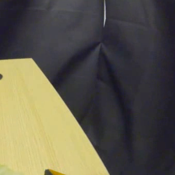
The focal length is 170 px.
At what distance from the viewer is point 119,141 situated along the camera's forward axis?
0.744m

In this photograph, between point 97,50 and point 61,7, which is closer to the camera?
point 61,7

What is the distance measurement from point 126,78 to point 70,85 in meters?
0.305

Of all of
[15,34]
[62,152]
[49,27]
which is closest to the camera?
[62,152]

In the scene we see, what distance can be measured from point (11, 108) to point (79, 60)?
22.28 inches

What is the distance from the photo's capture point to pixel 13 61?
0.489 m

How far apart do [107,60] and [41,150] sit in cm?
63.8

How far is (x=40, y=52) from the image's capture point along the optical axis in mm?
704

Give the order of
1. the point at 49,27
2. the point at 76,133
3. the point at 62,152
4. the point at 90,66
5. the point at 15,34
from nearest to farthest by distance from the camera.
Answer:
1. the point at 62,152
2. the point at 76,133
3. the point at 15,34
4. the point at 49,27
5. the point at 90,66

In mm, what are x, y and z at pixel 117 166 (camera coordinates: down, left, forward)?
(415, -197, 731)

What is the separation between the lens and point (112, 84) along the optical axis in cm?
76.8

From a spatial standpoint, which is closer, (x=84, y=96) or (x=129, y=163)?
(x=129, y=163)

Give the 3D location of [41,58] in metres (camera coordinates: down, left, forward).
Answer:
(-0.152, 0.197, 0.719)

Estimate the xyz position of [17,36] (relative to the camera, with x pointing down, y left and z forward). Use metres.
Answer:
(-0.252, 0.273, 0.625)

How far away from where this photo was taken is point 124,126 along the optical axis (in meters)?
0.718

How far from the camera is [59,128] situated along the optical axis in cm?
25.0

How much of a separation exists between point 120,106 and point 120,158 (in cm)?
27.5

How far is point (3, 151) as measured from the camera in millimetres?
184

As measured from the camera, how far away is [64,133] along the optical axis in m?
0.244

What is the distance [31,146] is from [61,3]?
2.194ft

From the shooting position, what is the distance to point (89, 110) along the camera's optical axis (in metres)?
0.946

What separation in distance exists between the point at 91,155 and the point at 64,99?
2.216ft

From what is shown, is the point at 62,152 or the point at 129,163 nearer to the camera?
the point at 62,152
